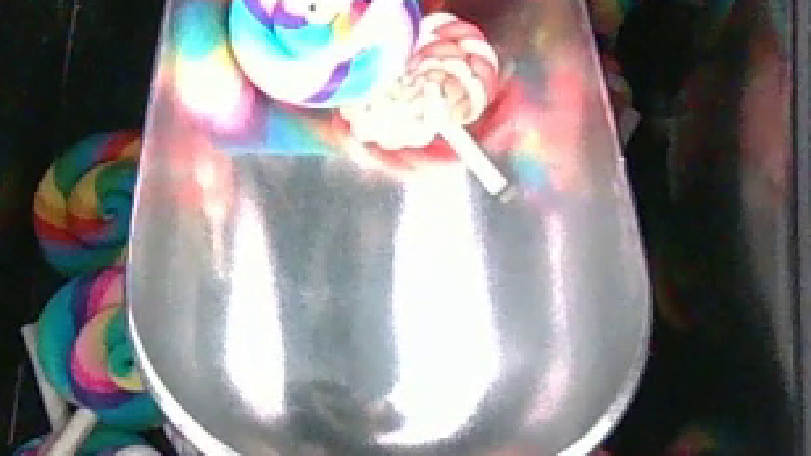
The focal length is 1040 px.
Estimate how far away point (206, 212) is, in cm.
11.8
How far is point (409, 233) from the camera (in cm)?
12.0
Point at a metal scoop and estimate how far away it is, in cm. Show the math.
Location: (383, 349)
Opposite edges: (171, 436), (608, 428)
Size in the image = √((608 − 171)² + (436 − 428)²) = 437 px
True size ≈ 4.3 cm
Depth = focal length × true size ÷ size in the image = 1040 × 4.3 ÷ 437 = 10.2 cm
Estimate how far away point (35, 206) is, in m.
0.165
